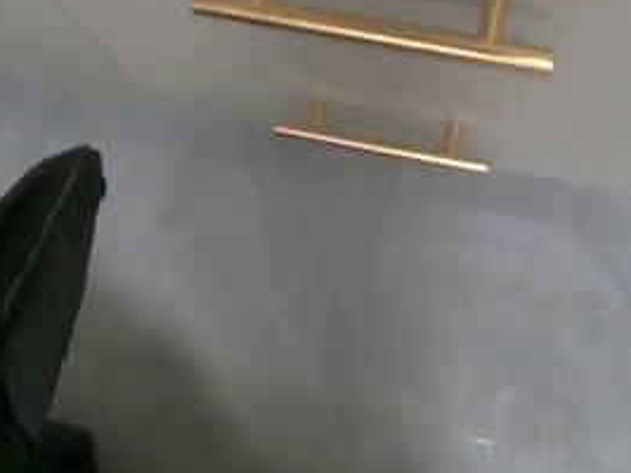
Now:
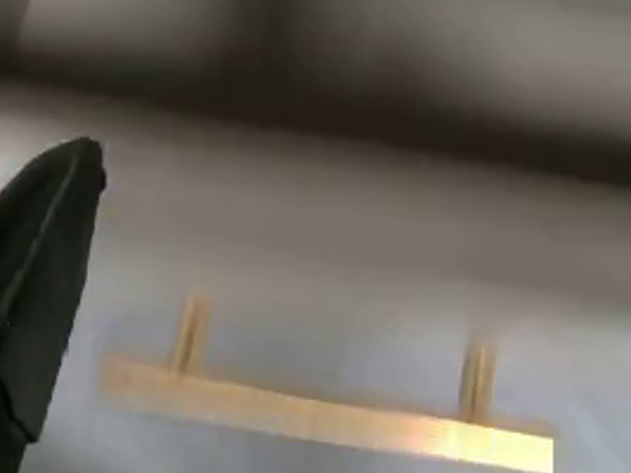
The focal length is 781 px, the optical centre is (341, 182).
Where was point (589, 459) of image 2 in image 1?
[611, 322]
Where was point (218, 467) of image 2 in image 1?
[269, 317]
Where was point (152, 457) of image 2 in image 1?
[211, 305]
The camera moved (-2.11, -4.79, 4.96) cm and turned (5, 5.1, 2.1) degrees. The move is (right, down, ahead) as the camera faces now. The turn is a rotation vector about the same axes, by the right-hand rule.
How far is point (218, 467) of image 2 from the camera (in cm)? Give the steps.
Same point in image 1: (269, 317)
Lens distortion: small
Without the rotation = (269, 317) rotated by (-5, -5.1, -2.1) degrees = (202, 395)
Parallax in y = 395 - 467 = -72 px
Pixels from centre = 395 - 182 = 213 px
Depth = (focal length × move down - pixels from centre × move ahead) / parallax = (781 × (-4.79) - 213 × 4.96) / (-72) = (-3740.99 - 1056.48) / (-72) = -4797.47 / (-72) = 66.6 cm
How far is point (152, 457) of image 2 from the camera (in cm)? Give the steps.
Same point in image 1: (211, 305)
Lens distortion: small
Without the rotation = (211, 305) rotated by (-5, -5.1, -2.1) degrees = (141, 385)
Parallax in y = 385 - 457 = -72 px
Pixels from centre = 385 - 182 = 203 px
Depth = (focal length × move down - pixels from centre × move ahead) / parallax = (781 × (-4.79) - 203 × 4.96) / (-72) = (-3740.99 - 1006.88) / (-72) = -4747.87 / (-72) = 65.9 cm
